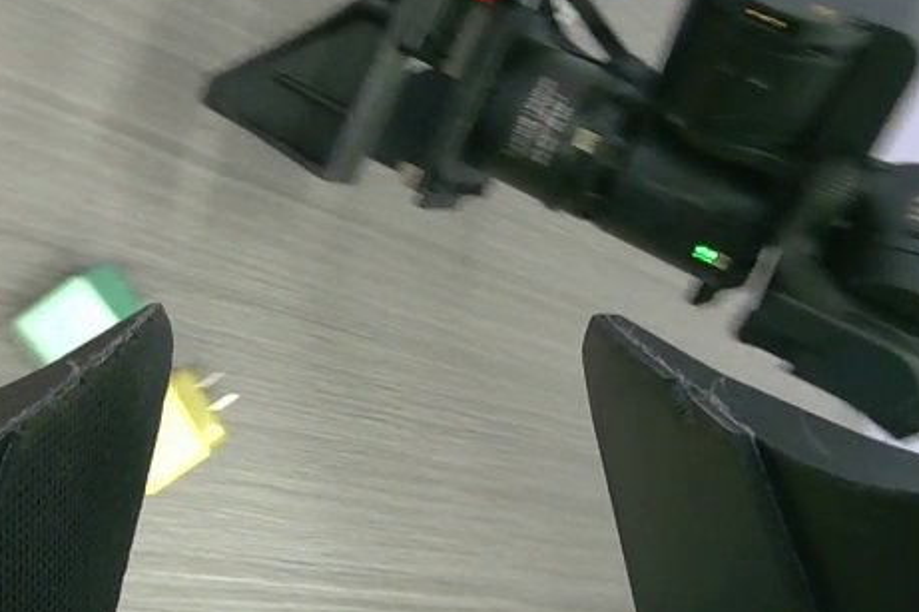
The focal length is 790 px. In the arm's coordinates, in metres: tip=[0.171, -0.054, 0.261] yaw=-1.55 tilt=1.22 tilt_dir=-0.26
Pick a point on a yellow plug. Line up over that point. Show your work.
Yellow plug: at (190, 433)
Where the gripper would land: (46, 387)
Offset right in the image ≈ 0.057 m
Offset up in the image ≈ -0.020 m
Image right, in the arm's axes = (cos(yaw), sin(yaw)) = (cos(-1.55), sin(-1.55)) = (0.021, -1.000)
Image up, in the arm's axes = (-sin(yaw), cos(yaw)) = (1.000, 0.021)
Move = offset right · image right + offset up · image up = 0.057 · (0.021, -1.000) + (-0.020) · (1.000, 0.021) = (-0.019, -0.057) m
Goal = tip + move = (0.171, -0.054) + (-0.019, -0.057) = (0.152, -0.111) m
Length of the move = √((-0.019)² + (-0.057)²) = 0.060 m
Already lined up (within 0.02 m)? 0.060 ≥ 0.02, so no
